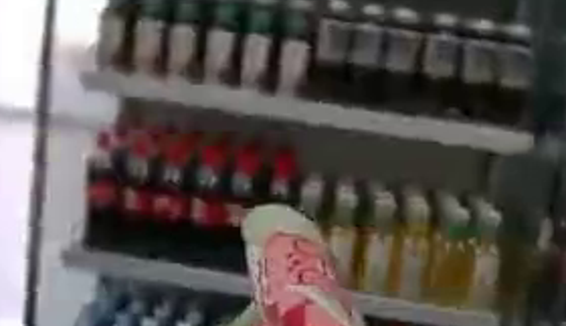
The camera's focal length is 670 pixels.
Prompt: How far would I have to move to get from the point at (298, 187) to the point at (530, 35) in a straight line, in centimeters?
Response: About 54 cm.

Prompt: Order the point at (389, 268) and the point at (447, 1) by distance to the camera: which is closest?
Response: The point at (389, 268).

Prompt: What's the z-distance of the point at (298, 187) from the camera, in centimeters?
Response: About 136 cm.

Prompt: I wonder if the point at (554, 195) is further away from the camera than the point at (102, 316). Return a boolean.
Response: False

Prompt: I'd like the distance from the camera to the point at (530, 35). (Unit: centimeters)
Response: About 131 cm.

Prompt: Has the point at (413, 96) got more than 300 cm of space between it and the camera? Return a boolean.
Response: False

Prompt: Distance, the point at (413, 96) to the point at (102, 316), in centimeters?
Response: About 79 cm.

